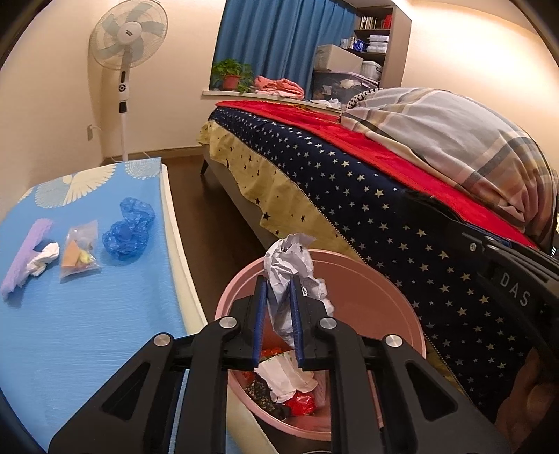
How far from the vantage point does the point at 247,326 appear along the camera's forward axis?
0.079 metres

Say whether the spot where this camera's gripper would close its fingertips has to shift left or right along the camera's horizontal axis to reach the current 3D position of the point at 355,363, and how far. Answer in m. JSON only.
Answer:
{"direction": "right", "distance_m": 0.024}

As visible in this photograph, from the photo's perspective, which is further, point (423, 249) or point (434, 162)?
point (434, 162)

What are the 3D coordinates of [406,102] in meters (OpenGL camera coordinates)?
(0.301, 0.300, -0.382)

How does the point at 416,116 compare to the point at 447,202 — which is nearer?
the point at 447,202

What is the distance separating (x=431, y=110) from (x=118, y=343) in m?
0.592

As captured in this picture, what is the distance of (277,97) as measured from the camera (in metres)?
1.479

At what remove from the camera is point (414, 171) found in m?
0.287

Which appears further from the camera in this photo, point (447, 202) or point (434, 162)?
point (434, 162)

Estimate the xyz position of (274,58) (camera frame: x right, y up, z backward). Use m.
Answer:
(-0.056, 1.782, -1.752)

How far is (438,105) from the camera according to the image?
0.964 feet

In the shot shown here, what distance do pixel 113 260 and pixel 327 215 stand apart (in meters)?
0.330

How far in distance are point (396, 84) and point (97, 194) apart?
2.929m

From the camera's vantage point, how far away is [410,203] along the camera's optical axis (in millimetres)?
233

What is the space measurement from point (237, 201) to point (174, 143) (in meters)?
1.006

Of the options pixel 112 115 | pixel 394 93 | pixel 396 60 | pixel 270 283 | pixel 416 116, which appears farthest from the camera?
pixel 396 60

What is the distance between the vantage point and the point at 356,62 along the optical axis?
1.840 m

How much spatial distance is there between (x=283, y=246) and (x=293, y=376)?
0.336m

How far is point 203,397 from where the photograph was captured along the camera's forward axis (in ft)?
0.137

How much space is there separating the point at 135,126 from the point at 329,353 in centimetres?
158.9

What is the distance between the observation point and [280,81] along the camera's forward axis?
147.7 cm

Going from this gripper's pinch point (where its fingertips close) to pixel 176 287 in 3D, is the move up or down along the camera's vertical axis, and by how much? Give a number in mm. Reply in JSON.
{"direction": "down", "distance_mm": 28}

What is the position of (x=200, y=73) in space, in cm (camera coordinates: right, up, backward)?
(-54.3, 104.7, -111.1)

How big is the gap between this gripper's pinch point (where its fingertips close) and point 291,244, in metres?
0.026

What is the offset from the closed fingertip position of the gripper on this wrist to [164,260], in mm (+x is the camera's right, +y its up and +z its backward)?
(-135, -3, -94)

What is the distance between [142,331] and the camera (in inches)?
6.13

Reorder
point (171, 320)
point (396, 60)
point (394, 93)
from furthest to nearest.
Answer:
point (396, 60) → point (394, 93) → point (171, 320)
